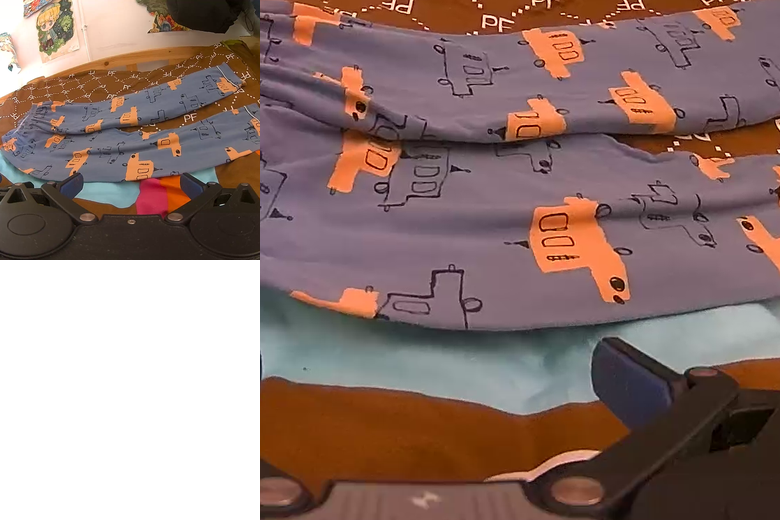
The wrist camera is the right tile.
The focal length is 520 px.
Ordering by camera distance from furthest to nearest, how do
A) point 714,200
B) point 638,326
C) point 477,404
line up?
point 714,200
point 638,326
point 477,404

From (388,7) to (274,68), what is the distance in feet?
0.690

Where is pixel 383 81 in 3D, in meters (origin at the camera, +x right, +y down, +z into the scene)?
(-0.100, -0.133, 0.359)

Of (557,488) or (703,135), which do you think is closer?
(557,488)

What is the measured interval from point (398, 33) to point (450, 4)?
115 mm

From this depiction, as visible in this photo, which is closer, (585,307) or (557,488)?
(557,488)

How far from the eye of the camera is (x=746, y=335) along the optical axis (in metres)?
0.224

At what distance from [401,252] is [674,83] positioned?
0.280 metres

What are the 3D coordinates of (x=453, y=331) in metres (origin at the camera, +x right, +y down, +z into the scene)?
(-0.028, 0.031, 0.221)

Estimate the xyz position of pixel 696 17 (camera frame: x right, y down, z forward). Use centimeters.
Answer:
(18.8, -23.6, 45.9)

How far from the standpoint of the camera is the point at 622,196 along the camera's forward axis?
0.313 meters

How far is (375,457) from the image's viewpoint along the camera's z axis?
0.155m

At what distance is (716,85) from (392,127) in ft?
0.888

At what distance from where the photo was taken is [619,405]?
0.420ft

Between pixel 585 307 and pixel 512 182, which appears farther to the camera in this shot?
pixel 512 182

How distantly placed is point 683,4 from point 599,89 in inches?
9.15

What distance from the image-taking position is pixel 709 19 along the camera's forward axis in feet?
1.494

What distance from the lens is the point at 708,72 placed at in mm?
406

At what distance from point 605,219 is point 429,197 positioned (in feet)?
0.336

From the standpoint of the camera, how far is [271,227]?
241 mm

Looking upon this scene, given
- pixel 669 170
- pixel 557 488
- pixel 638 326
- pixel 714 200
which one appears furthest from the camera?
pixel 669 170

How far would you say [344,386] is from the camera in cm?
19.0

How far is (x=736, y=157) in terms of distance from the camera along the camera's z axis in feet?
1.249
